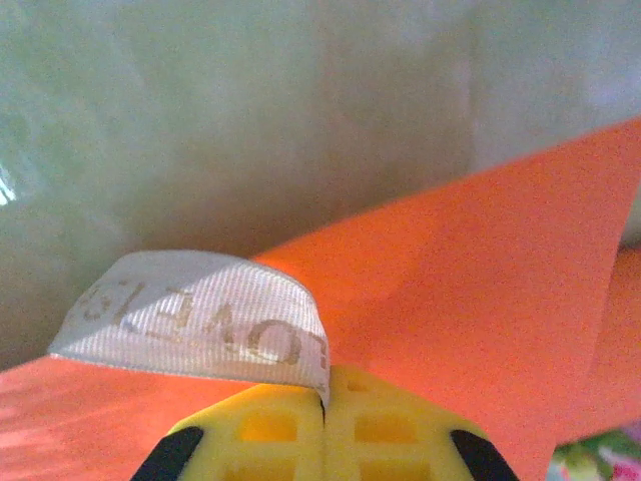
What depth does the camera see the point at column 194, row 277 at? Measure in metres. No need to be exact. about 0.08 m
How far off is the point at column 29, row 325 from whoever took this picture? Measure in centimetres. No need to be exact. about 11 cm
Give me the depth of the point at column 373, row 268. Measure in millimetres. about 117 mm
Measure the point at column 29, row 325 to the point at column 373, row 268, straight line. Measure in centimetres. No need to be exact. about 10 cm
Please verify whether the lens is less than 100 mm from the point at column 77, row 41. yes
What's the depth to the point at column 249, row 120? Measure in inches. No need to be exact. about 3 in
